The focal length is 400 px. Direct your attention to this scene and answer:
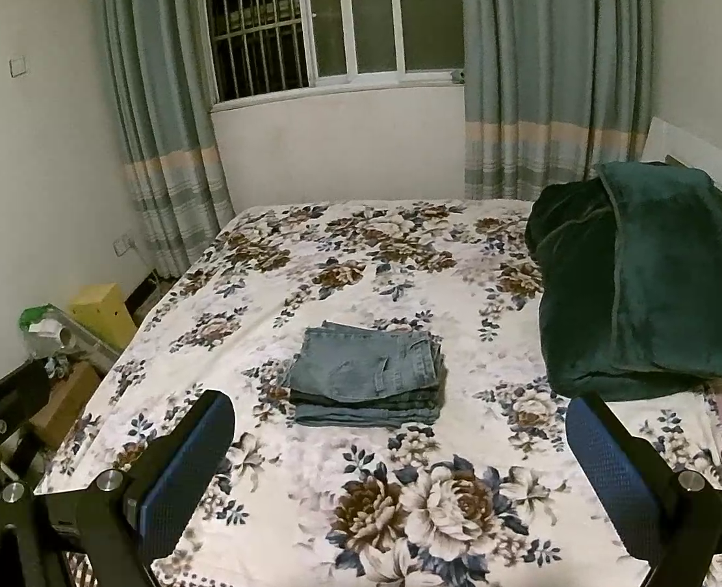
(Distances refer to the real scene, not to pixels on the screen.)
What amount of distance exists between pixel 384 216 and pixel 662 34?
156.5cm

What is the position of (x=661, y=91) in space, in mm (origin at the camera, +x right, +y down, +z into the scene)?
(1308, -891, 1225)

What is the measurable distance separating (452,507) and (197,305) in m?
1.027

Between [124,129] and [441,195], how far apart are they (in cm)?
183.8

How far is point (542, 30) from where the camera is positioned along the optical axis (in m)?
1.289

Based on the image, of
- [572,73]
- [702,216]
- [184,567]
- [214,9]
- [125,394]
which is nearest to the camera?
[184,567]

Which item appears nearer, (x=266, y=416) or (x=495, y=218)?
(x=266, y=416)

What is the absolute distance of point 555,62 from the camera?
4.516 ft

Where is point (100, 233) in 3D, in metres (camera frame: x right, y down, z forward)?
(-1.521, -0.325, 1.945)

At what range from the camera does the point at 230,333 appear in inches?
45.18

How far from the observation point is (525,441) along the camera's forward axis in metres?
0.751

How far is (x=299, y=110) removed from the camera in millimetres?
1820

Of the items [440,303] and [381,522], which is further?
[440,303]

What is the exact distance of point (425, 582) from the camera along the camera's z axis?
54.1 centimetres

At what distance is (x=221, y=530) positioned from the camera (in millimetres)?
650

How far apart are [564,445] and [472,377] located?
0.284 metres

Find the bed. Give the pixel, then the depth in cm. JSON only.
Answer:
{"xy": [285, 495], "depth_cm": 71.3}

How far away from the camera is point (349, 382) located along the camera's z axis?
834 millimetres
